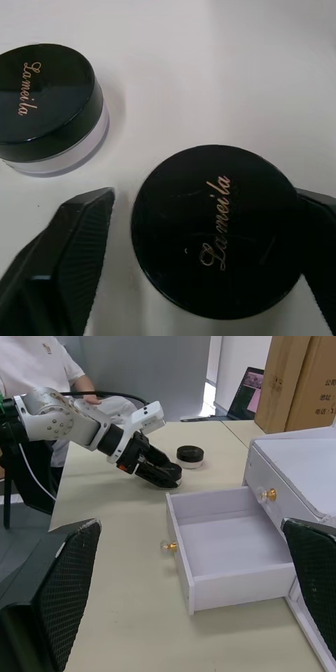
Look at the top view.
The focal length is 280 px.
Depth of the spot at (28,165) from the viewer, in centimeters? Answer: Roughly 10.6 centimeters from the viewpoint.
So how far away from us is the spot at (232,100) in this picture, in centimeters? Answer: I'd estimate 13.4 centimeters.
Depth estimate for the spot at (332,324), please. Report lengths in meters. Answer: Somewhere near 0.070 meters.
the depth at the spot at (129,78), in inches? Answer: Looks like 5.7 inches.
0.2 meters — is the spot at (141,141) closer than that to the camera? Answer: yes
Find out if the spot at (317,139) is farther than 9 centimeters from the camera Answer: yes
